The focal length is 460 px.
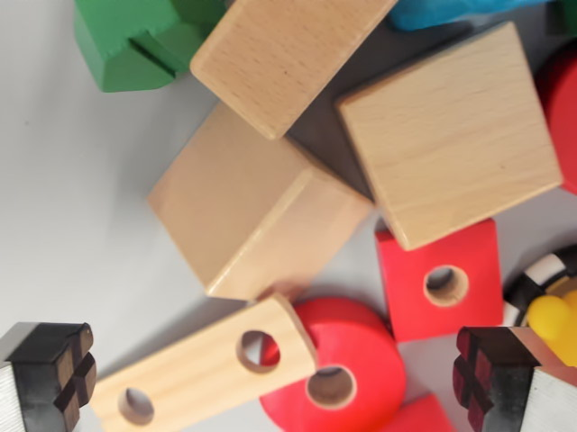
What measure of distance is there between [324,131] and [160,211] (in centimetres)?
5.4

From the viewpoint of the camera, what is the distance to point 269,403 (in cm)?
14.6

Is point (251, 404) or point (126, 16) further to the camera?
point (251, 404)

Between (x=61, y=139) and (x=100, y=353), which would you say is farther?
(x=100, y=353)

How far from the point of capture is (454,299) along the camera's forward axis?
0.469 ft

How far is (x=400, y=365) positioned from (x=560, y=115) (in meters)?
0.09

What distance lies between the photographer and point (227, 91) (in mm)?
89

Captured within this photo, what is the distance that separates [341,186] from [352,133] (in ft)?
0.05

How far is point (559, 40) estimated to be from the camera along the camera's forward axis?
131 mm

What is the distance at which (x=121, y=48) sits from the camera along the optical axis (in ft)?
0.32

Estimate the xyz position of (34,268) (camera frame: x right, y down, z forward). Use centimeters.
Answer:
(-8.3, 1.7, 14.8)

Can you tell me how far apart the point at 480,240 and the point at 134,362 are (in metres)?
0.12

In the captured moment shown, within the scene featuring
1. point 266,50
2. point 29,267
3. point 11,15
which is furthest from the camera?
point 29,267

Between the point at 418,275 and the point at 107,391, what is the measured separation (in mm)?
109

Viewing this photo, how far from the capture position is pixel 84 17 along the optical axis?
0.10 meters

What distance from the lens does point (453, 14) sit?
0.327 feet

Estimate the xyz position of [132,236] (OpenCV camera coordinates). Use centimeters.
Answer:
(-5.1, 0.6, 14.5)

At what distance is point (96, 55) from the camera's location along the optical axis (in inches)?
3.98

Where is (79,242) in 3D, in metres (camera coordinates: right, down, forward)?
(-0.068, 0.008, 0.145)

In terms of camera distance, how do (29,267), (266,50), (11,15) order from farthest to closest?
1. (29,267)
2. (11,15)
3. (266,50)

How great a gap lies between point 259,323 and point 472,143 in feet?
0.25

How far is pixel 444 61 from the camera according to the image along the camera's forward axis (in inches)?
4.39

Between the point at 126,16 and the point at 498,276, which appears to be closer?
the point at 126,16
